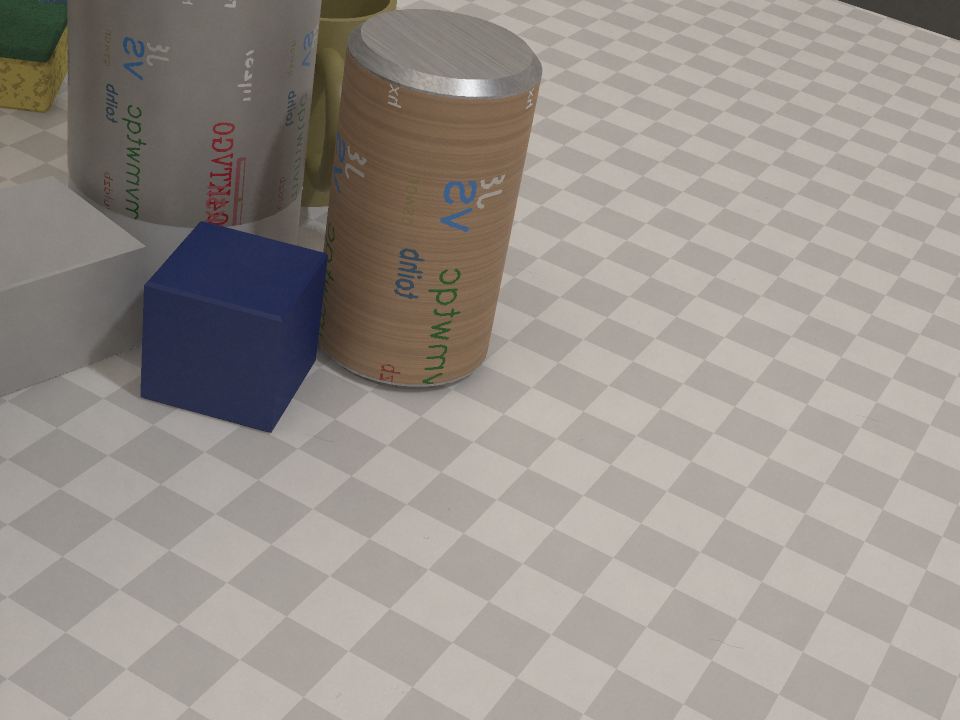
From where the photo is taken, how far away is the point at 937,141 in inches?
31.33

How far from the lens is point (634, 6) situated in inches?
35.40

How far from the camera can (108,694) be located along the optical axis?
1.259 feet

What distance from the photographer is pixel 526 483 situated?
0.487 m

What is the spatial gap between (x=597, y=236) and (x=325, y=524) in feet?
0.783

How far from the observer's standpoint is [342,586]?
43.2 centimetres

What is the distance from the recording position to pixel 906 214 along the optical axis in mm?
711

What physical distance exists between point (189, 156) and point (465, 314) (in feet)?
0.362

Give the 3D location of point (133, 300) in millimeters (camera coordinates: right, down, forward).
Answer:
(-121, -21, 502)

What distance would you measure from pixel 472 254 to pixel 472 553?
0.105m

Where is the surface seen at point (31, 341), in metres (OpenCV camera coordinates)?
(-0.149, -0.006, 0.477)

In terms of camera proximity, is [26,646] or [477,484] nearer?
[26,646]

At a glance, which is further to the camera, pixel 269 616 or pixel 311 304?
pixel 311 304

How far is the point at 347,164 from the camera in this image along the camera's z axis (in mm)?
482

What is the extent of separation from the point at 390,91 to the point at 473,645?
0.575 feet

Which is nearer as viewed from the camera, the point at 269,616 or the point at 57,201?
the point at 269,616

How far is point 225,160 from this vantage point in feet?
1.643
